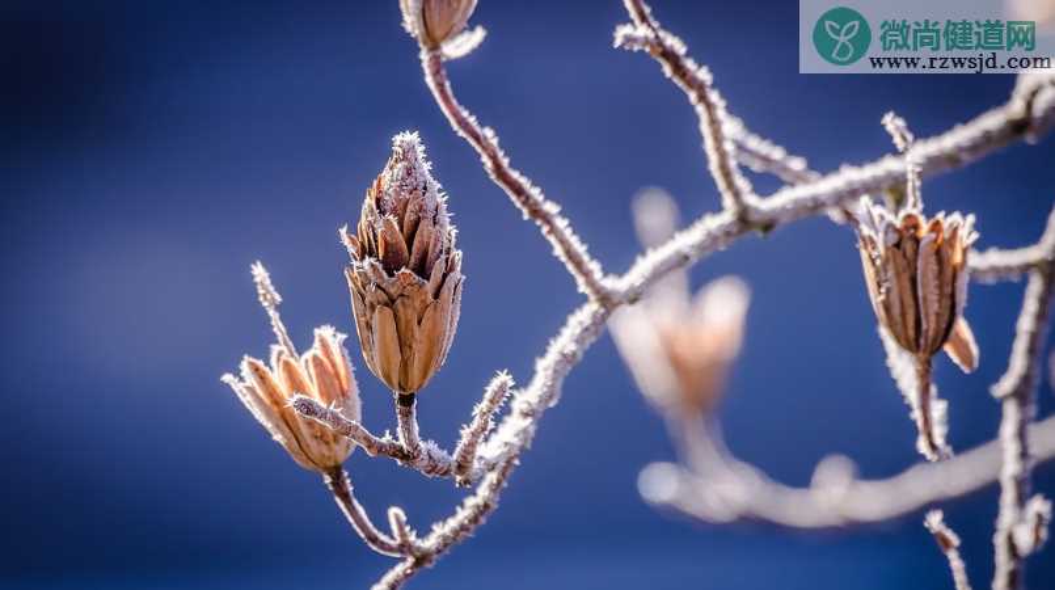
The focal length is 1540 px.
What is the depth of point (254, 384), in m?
0.344
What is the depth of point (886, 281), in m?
0.336
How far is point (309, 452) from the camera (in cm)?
34.6
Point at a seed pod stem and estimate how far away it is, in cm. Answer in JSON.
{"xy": [925, 412], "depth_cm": 34.7}
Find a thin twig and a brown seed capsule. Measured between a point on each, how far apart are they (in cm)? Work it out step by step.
Thin twig: pixel (515, 182), depth ≈ 35.6 cm
Brown seed capsule: pixel (404, 272), depth ≈ 29.9 cm
Gap across the image ≈ 3.0 cm
Depth gap = 35.6 − 29.9 = 5.7 cm
Straight-line distance = √(gap across the image² + depth gap²) = √(3.0² + 5.7²) = 6.4 cm
